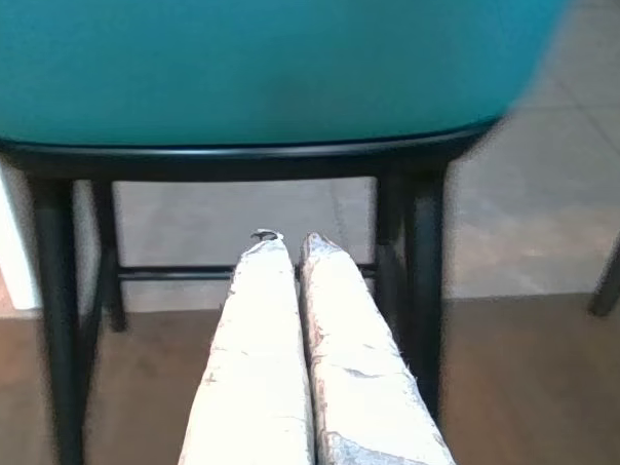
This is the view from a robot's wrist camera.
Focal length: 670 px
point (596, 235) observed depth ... 49.7 inches
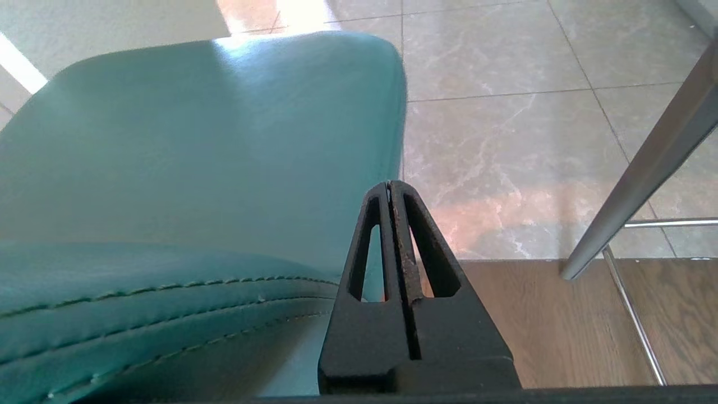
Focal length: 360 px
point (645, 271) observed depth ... 31.7 inches
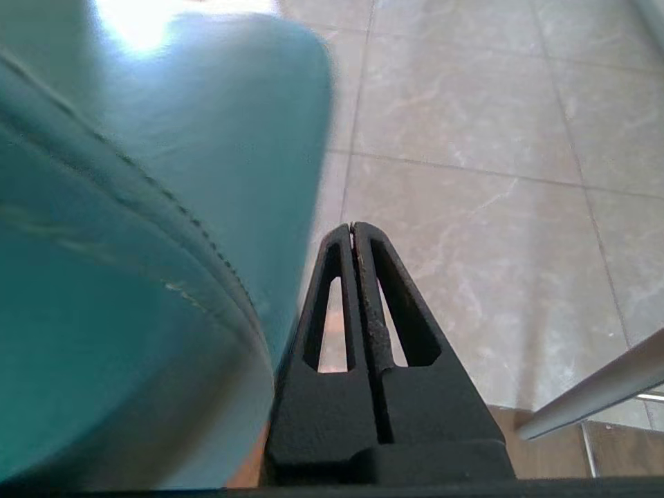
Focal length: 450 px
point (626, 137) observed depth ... 51.9 inches
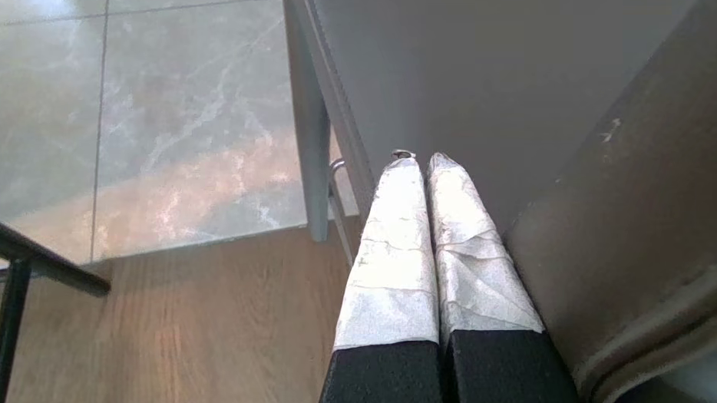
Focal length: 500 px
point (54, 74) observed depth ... 41.4 inches
